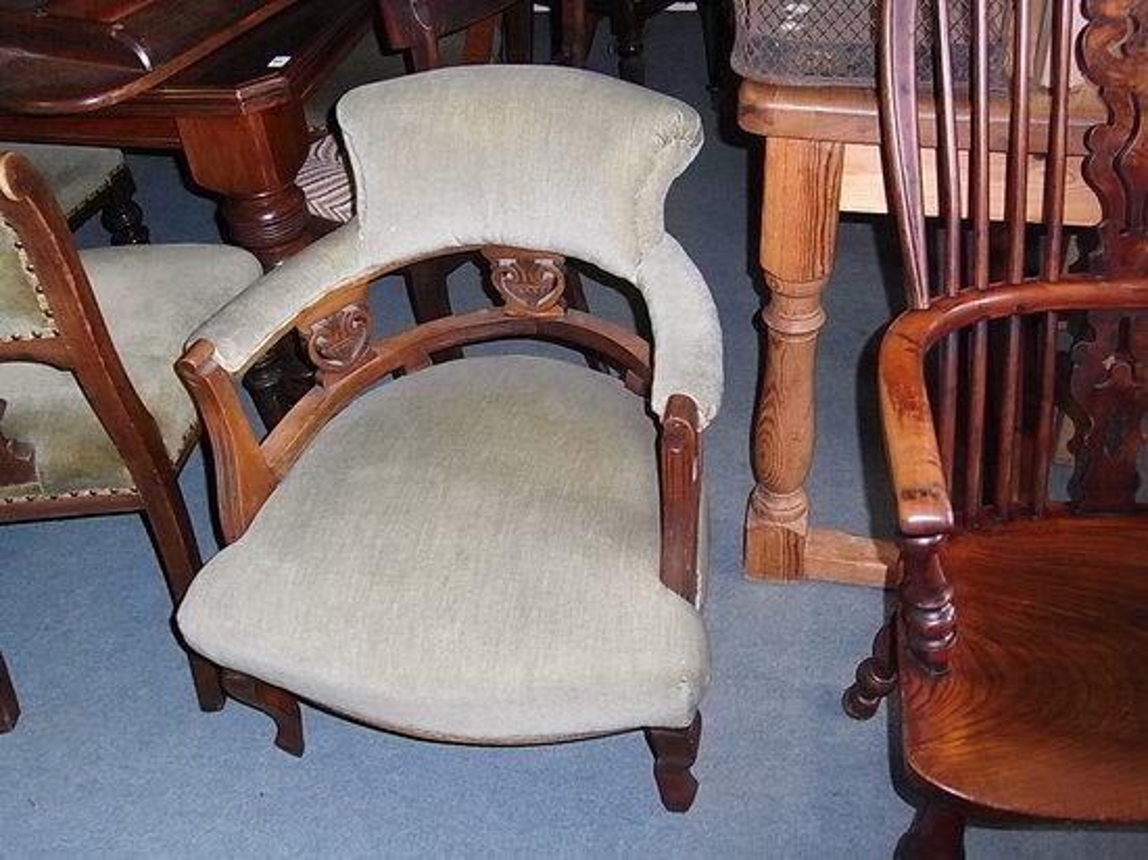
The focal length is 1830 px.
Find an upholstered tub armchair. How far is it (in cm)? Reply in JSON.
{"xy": [479, 456], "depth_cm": 219.2}
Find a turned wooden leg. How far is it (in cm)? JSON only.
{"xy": [792, 347], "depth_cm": 234.1}
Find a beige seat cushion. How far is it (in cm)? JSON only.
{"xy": [466, 562], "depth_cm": 207.0}
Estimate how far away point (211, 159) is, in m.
2.383
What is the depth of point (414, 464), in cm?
218.7
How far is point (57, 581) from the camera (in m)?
2.776
